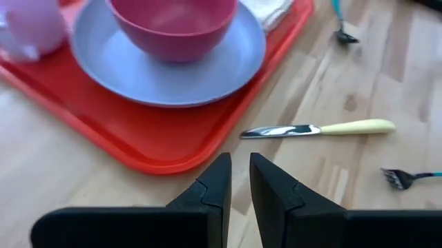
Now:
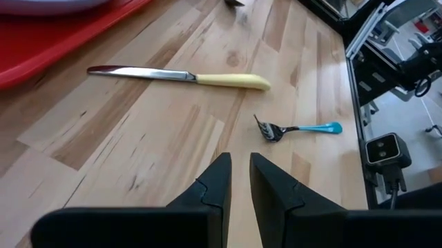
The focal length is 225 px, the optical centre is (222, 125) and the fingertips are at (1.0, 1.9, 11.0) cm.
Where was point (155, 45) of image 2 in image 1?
[282, 103]
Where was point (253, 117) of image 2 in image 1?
[378, 164]
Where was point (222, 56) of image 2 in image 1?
[340, 102]
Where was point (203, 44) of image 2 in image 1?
[321, 92]
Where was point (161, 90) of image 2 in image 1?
[292, 145]
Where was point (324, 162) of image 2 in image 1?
out of view
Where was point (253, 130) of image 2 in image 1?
[377, 177]
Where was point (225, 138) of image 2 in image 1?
[350, 186]
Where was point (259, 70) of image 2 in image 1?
[380, 110]
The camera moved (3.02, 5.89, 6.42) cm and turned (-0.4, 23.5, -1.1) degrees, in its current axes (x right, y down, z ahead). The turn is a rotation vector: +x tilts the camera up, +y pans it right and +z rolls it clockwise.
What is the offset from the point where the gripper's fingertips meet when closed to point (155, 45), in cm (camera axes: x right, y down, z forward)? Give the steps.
Match in image 1: (282, 103)
Lens distortion: small
With the camera's turn undone = (282, 103) rotated by (0.4, -23.5, 1.1) degrees = (189, 102)
Parallax in y = 102 − 45 = 57 px
Pixels from centre = 102 − 125 = -23 px
Depth = (focal length × move down − pixels from centre × move ahead) / parallax = (225 × 5.89 − (-23) × 6.42) / 57 = (1325.25 − (-147.66)) / 57 = 1472.91 / 57 = 25.8 cm
Right of the camera ≈ -7.8 cm
Down from the camera ≈ -9.3 cm
From the fingertips = (right, down, depth) − fingertips = (-7.8, -9.3, 25.8) − (1.0, 1.9, 11.0) = (-8.8, -11.2, 14.8) cm
Between the fingers? no
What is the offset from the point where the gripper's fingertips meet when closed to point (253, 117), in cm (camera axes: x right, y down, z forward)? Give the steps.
Match in image 1: (378, 164)
Lens distortion: small
With the camera's turn undone = (378, 164) rotated by (0.4, -23.5, 1.1) degrees = (266, 158)
Parallax in y = 158 − 117 = 41 px
Pixels from centre = 158 − 125 = 33 px
Depth = (focal length × move down − pixels from centre × move ahead) / parallax = (225 × 5.89 − 33 × 6.42) / 41 = (1325.25 − 211.86) / 41 = 1113.39 / 41 = 27.2 cm
Right of the camera = (x − centre x) × depth / focal length = (253 − 222) × 27.2 / 225 = 3.7 cm
Down from the camera = (y − centre y) × depth / focal length = (117 − 125) × 27.2 / 225 = -1.0 cm
From the fingertips = (right, down, depth) − fingertips = (3.7, -1.0, 27.2) − (1.0, 1.9, 11.0) = (2.7, -2.9, 16.2) cm
Between the fingers? no
